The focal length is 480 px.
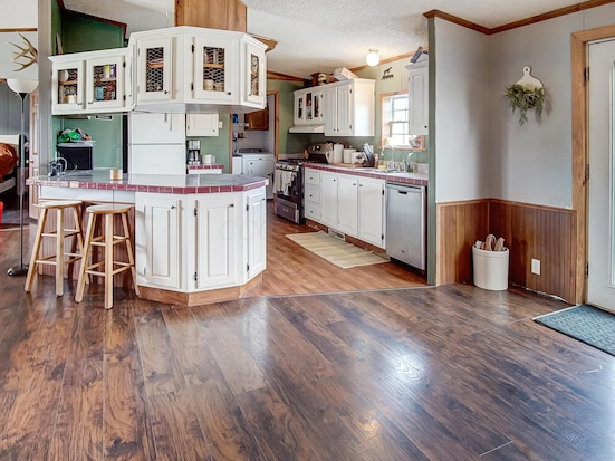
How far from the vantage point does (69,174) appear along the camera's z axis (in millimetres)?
4588

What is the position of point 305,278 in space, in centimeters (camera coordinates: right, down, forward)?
(-2, 45, 450)

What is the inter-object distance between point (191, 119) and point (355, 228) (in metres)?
2.38

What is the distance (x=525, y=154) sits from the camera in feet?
13.6

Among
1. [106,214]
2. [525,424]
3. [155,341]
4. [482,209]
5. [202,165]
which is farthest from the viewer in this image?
[202,165]

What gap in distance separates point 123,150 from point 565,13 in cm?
521

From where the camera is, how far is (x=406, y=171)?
579 centimetres

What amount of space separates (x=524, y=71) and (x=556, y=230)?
1352 millimetres

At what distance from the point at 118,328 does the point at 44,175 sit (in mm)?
2213

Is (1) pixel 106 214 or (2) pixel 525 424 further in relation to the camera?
(1) pixel 106 214

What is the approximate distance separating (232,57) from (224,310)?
2129 mm

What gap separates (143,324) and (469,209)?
3.00 m

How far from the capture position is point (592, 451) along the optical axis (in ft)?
6.40

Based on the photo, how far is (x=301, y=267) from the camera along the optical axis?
194 inches

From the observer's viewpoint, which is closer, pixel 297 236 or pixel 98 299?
pixel 98 299

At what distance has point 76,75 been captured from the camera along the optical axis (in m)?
4.84

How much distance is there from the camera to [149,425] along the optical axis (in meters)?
2.05

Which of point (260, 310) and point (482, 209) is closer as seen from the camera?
point (260, 310)

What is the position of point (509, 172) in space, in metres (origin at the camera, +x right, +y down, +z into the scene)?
(1.80, -0.52, 4.32)

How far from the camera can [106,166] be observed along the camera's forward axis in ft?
19.6

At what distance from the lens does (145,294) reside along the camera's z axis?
12.4 ft

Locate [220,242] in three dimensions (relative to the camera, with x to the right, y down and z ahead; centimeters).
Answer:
(-68, 10, 368)

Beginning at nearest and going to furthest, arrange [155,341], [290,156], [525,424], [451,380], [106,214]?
[525,424]
[451,380]
[155,341]
[106,214]
[290,156]
